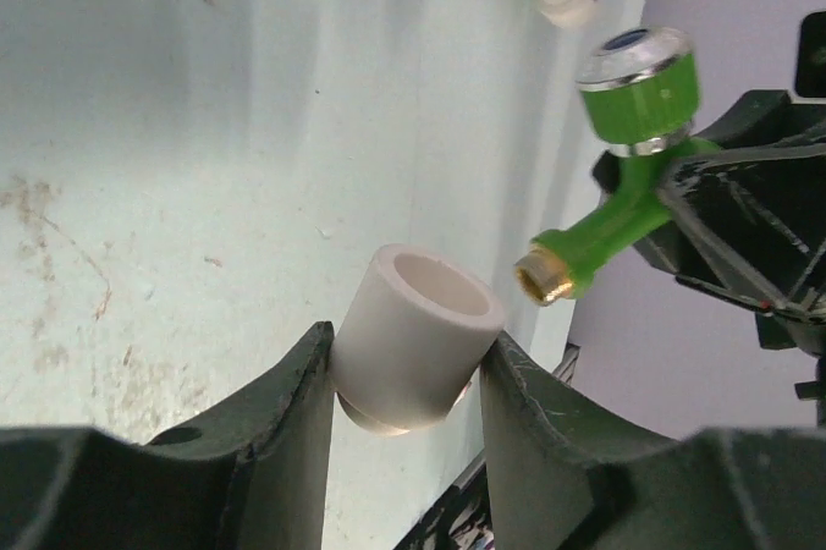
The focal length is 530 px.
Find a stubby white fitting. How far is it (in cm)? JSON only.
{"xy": [423, 323], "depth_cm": 11.2}
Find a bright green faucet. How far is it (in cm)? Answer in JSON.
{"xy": [639, 82], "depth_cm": 17.2}
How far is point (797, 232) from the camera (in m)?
0.21
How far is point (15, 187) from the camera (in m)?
0.12
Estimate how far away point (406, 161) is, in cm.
24.9
